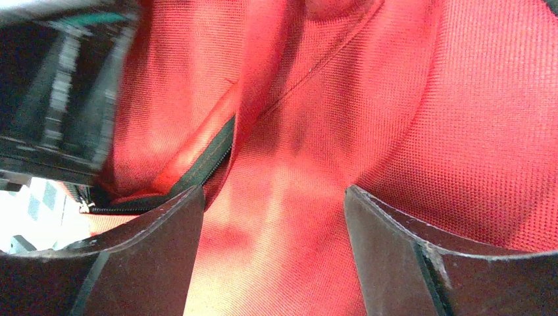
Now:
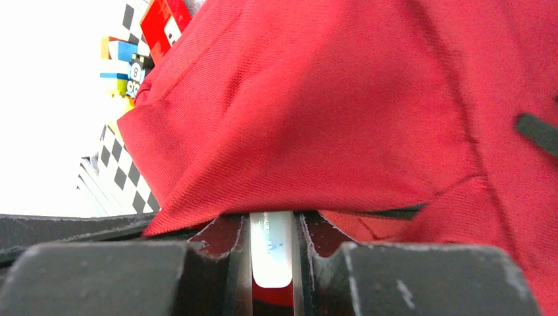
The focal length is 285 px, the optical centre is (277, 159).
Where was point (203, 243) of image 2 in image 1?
on the gripper
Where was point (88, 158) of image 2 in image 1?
out of view
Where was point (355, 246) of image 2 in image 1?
on the gripper
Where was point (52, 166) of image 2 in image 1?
out of view
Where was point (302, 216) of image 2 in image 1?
on the gripper
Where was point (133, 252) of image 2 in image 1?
on the gripper
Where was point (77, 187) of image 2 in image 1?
out of view
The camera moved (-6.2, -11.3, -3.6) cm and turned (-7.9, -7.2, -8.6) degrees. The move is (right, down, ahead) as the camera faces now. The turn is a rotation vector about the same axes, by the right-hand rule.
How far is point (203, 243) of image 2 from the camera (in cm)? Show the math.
In image 1: it moves with the camera, so can't triangulate
Depth by eye ≈ 7.6 cm
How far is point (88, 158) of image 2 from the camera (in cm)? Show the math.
In image 1: out of view, so can't triangulate
Depth by eye ≈ 60.5 cm
